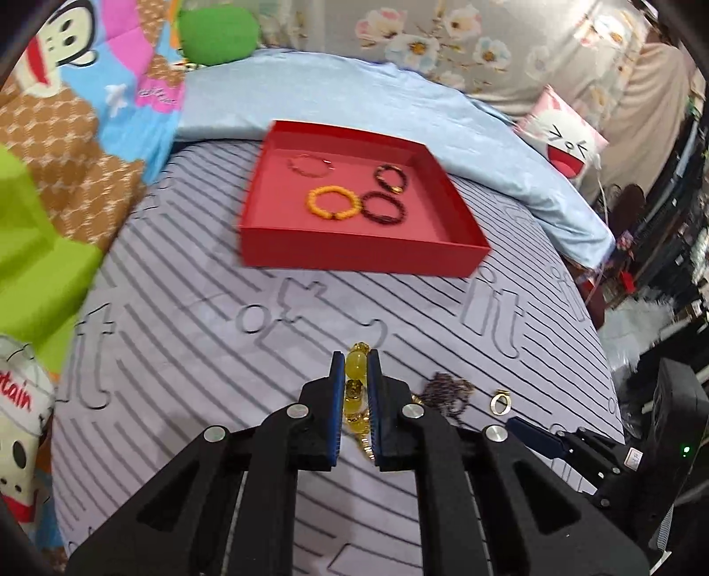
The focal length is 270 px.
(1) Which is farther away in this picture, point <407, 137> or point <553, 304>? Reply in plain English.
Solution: Point <407, 137> lies farther out.
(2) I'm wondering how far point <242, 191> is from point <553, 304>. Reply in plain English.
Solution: About 44.0 cm.
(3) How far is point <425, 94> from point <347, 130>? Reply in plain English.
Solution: Best guess: 65.3 cm.
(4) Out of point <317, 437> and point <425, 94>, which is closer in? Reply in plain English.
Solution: Point <317, 437> is closer to the camera.
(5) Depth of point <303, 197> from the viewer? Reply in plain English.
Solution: Roughly 30.7 cm.
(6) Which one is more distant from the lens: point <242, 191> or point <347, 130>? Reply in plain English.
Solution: Point <347, 130> is the farther one.
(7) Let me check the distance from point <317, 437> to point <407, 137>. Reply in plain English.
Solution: Approximately 48.2 cm.
